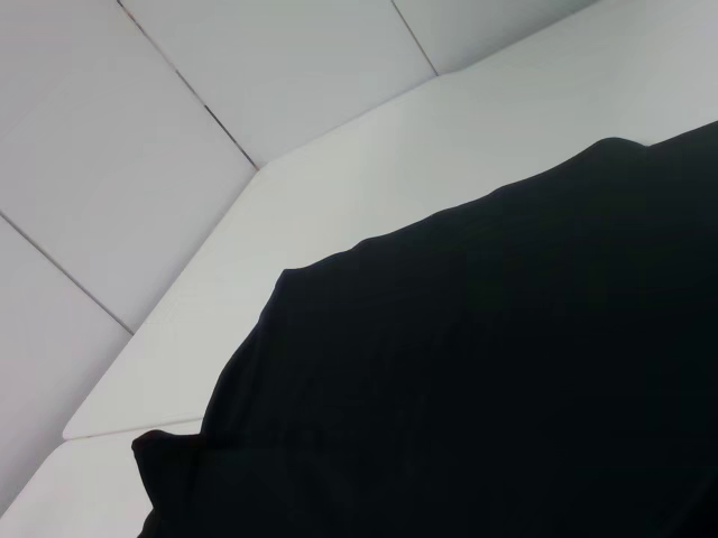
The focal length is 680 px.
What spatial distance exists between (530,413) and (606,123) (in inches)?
12.01

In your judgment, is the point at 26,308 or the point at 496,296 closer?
the point at 496,296

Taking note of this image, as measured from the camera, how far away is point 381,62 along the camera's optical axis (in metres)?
0.961

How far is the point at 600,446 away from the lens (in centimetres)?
35.0

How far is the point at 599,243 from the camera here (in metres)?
0.470

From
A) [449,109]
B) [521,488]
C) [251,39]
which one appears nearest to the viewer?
[521,488]

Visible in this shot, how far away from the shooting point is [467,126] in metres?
0.769

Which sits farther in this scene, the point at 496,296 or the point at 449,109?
the point at 449,109

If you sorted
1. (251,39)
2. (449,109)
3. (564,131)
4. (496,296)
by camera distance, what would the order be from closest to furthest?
(496,296)
(564,131)
(449,109)
(251,39)

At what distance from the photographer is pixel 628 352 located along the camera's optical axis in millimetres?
383

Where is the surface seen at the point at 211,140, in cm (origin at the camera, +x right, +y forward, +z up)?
(-25.3, 111.8, 21.4)

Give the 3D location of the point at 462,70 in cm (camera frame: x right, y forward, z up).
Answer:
(13.0, 91.8, 27.1)

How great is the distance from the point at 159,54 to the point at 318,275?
1.849ft

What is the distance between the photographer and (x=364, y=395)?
50.8cm

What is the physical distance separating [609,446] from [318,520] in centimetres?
19.1

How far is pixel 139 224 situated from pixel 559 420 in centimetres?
77.1

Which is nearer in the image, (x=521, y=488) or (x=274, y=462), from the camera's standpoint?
(x=521, y=488)

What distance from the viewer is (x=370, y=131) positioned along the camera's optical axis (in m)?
0.964

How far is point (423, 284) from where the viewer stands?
570 mm

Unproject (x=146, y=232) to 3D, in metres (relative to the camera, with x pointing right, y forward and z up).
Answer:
(-0.321, 1.001, 0.057)

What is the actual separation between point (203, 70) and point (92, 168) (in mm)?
242

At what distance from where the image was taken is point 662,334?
378mm

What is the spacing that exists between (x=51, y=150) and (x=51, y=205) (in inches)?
2.99
